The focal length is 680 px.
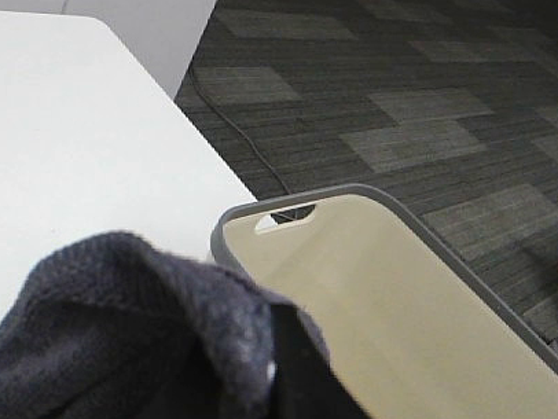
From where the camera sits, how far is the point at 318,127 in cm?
299.8

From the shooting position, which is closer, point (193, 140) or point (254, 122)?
point (193, 140)

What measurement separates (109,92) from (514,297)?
2.04m

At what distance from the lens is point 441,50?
453.7 centimetres

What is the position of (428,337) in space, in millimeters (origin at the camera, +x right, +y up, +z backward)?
(149, -128, -701)

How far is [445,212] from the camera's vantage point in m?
2.90

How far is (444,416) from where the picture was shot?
0.69 meters

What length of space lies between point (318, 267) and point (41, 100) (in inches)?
18.66

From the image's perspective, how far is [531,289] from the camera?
8.985ft

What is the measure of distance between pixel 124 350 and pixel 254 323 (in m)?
0.03

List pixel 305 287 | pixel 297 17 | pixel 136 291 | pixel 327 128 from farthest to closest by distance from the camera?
pixel 297 17 > pixel 327 128 > pixel 305 287 > pixel 136 291

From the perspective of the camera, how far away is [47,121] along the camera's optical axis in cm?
91.3

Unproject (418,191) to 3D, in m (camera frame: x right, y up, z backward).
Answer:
(0.595, 0.078, -2.936)

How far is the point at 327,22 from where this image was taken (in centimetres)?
406.1

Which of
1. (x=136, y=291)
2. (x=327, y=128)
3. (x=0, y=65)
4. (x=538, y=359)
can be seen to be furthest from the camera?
(x=327, y=128)

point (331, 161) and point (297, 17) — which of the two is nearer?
point (331, 161)

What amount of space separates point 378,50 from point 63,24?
313.4 centimetres

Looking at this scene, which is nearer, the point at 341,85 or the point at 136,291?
the point at 136,291

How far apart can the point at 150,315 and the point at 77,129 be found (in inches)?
33.97

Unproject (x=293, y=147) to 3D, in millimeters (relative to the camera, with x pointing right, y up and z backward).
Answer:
(59, 254, -2773)

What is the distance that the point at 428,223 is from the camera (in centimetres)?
277.1

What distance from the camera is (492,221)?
9.909 ft

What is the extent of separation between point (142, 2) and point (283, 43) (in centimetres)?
229.6
